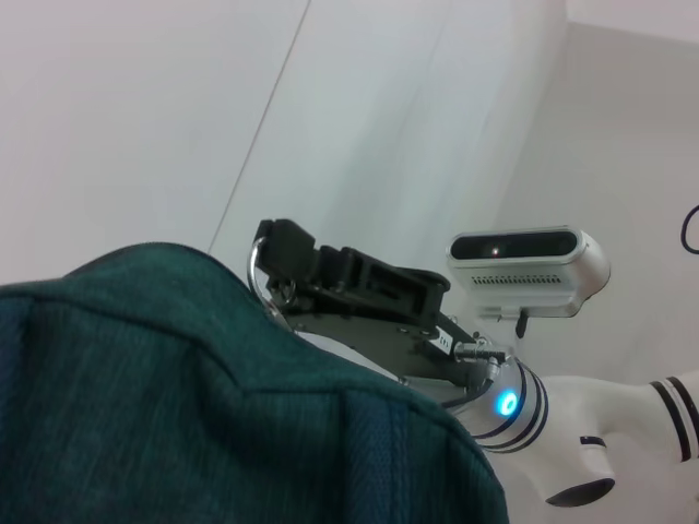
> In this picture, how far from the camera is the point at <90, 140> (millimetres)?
530 millimeters.
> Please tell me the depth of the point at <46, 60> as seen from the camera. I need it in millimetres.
477 millimeters.
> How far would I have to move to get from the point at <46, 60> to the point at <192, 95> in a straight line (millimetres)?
153 millimeters.
